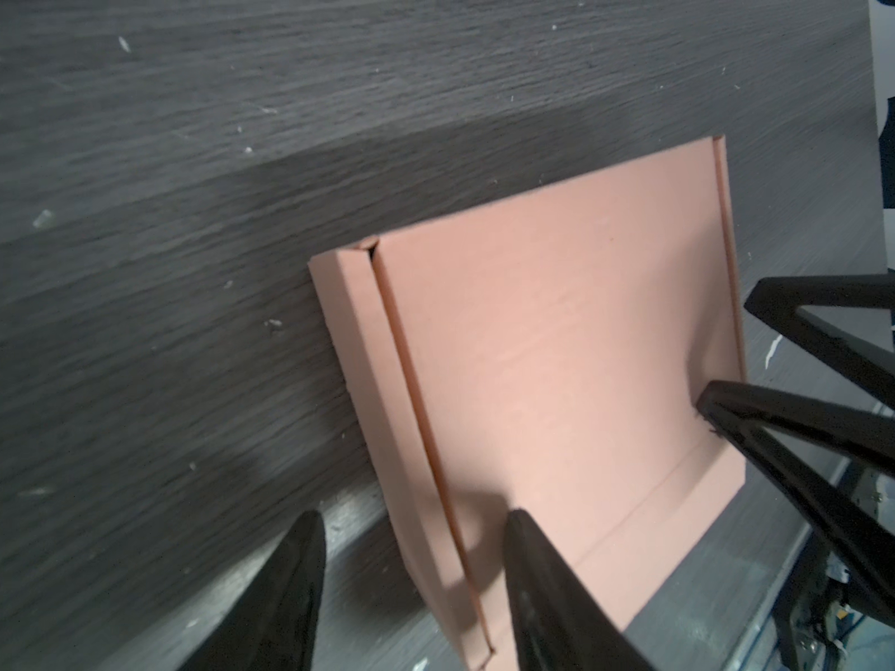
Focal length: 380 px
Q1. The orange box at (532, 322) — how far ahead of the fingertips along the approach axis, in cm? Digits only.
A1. 2.5

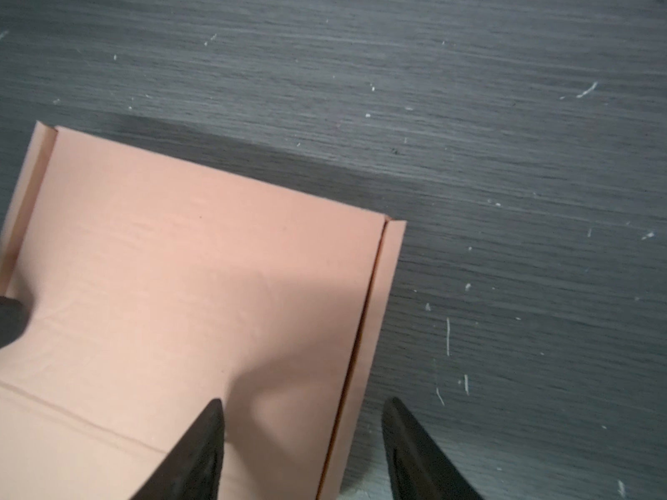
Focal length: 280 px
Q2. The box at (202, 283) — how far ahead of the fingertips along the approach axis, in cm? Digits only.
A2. 2.8

